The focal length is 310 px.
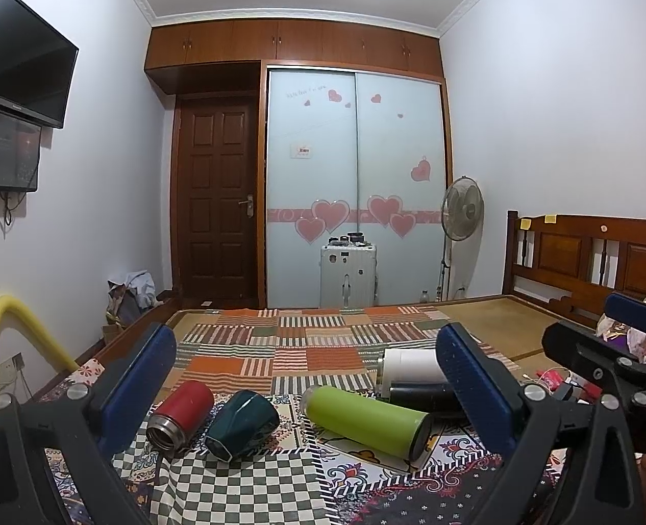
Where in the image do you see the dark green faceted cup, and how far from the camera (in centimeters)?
(242, 423), 32.9 centimeters

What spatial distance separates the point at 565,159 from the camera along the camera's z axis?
1.179m

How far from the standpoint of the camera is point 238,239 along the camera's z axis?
2.836 meters

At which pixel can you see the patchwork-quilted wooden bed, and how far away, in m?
[306, 346], 1.133 m

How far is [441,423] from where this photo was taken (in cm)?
39.5

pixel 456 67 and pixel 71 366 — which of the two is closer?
pixel 71 366

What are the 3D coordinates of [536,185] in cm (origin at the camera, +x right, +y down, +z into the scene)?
(121.6, -40.3, 143.9)

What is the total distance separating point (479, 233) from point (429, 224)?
1.520 ft

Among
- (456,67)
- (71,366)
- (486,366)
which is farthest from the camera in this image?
(456,67)

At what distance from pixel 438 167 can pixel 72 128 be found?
2.597m

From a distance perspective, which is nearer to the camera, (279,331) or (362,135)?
(279,331)

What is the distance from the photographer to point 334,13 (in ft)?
6.537

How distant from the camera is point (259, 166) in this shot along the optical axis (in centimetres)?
218.3

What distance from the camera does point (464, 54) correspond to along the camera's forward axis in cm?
187.5

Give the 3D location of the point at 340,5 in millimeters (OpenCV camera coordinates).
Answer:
(171, -2040, 1891)

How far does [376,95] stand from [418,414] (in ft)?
7.993

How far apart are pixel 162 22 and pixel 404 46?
210.8cm

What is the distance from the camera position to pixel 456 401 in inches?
14.76

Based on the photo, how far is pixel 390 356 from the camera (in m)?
0.471
